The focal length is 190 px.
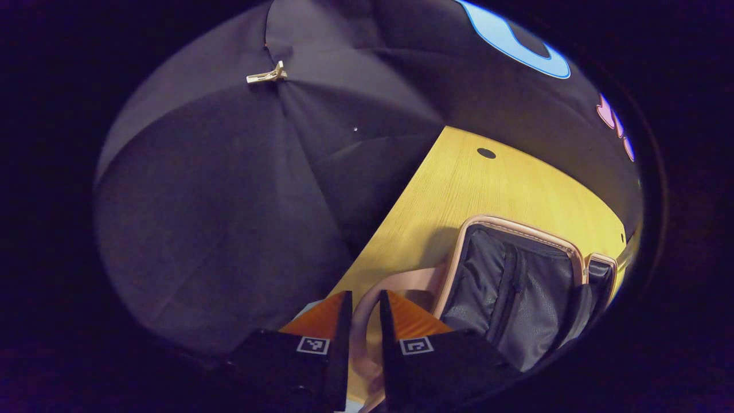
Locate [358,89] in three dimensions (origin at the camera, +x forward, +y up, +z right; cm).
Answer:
(36.6, 34.3, -1.8)

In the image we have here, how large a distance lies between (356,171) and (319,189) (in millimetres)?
129

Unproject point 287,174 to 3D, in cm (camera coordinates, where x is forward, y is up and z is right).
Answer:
(37.0, 8.9, -17.1)

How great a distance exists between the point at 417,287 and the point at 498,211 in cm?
22.7

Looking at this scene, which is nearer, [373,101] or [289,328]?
[289,328]

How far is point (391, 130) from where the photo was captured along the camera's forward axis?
494mm

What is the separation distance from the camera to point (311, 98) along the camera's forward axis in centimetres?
32.7

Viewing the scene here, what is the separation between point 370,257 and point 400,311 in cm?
11.6

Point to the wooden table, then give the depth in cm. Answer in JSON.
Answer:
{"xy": [458, 189], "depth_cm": 29.6}

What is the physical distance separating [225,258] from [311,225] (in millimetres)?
245

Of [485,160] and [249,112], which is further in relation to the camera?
[485,160]

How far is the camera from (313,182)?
42.7 cm

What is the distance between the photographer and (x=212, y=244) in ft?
0.916

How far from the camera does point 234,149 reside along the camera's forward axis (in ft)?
0.846

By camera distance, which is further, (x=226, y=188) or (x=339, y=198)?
(x=339, y=198)

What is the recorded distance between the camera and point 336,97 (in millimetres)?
360

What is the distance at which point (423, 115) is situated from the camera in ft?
1.551

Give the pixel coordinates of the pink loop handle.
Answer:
[367, 327]

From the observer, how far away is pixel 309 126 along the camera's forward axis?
36.3 cm
